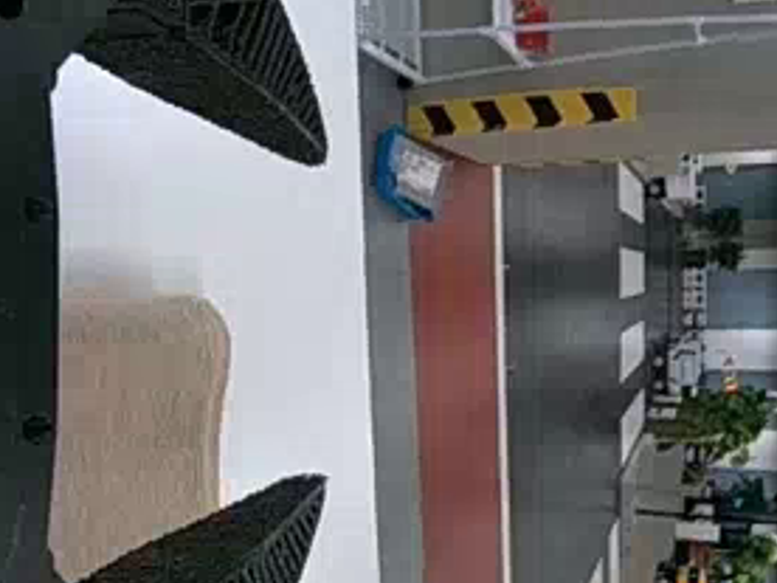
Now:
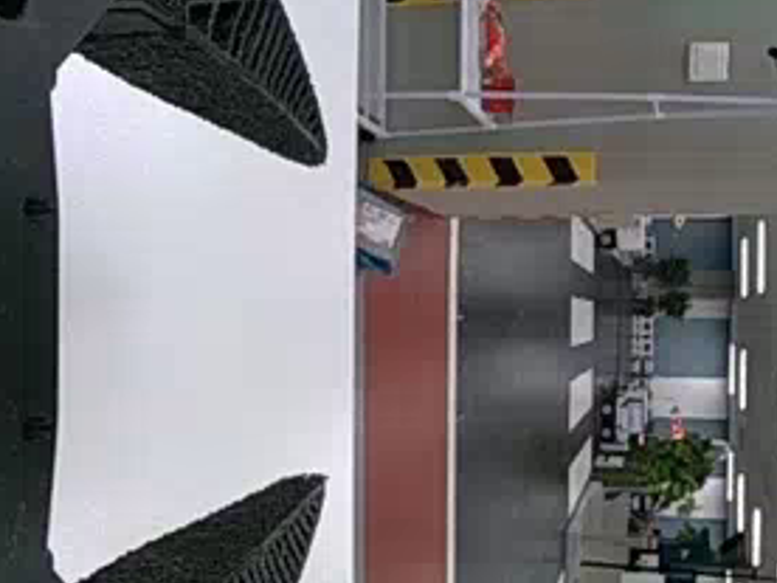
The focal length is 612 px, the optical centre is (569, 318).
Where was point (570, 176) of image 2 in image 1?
[610, 113]
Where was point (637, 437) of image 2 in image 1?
[690, 390]
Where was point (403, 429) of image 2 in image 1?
[453, 378]
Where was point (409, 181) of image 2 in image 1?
[447, 127]
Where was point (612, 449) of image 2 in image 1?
[664, 401]
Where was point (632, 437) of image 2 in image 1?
[684, 390]
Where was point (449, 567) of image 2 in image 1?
[503, 512]
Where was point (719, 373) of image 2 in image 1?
[774, 324]
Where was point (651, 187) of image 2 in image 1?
[696, 121]
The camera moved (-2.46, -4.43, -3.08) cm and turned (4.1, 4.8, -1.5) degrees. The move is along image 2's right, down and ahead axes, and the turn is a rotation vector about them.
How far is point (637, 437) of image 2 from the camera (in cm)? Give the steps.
In image 1: (690, 390)
Lens distortion: small
With the camera's turn undone = (690, 390) rotated by (-4.1, -4.8, 1.5) degrees = (636, 436)
Shift in x = 636 − 637 = -1 px, too small to triangulate
Estimated depth ≈ 957.0 cm
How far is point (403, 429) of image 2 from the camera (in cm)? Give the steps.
In image 1: (453, 378)
Lens distortion: small
With the camera's turn undone = (453, 378) rotated by (-4.1, -4.8, 1.5) degrees = (395, 420)
Shift in y = 420 − 429 = -9 px, too small to triangulate
Estimated depth ≈ 266.0 cm
